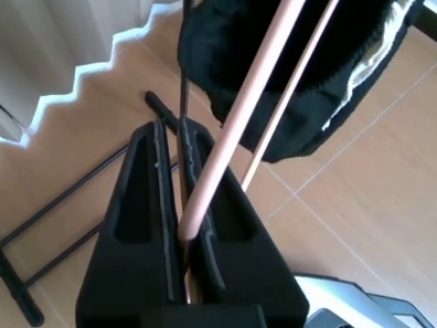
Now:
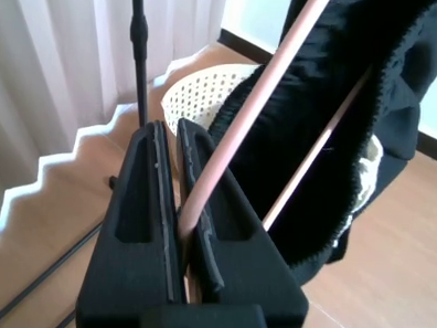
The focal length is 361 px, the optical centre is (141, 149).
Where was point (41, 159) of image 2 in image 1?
[77, 68]
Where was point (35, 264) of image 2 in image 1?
[68, 172]
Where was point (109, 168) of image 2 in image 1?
[146, 80]
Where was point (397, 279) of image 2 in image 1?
[434, 227]
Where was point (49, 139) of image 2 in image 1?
[86, 49]
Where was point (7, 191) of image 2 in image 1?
[41, 97]
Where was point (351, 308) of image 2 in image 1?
[377, 249]
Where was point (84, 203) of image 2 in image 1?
[118, 116]
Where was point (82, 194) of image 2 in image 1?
[116, 106]
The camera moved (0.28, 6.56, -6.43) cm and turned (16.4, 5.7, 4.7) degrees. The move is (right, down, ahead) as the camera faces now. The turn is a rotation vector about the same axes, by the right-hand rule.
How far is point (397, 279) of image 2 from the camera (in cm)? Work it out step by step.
In image 1: (434, 227)
Lens distortion: too large to triangulate
Estimated depth ≈ 117.8 cm
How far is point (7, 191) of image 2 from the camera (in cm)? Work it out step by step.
In image 1: (41, 97)
Lens distortion: small
With the camera's turn undone = (41, 97) rotated by (-16.4, -5.7, -4.7) degrees = (1, 211)
Disparity in y = 211 - 191 = 20 px
Pixels from centre = 211 - 149 = 62 px
Depth = (focal length · move down - pixels from centre · move ahead) / disparity = (361 · 6.56 - 62 · (-6.43)) / 20 = (2368.16 - (-398.66)) / 20 = 2766.82 / 20 = 138.3 cm
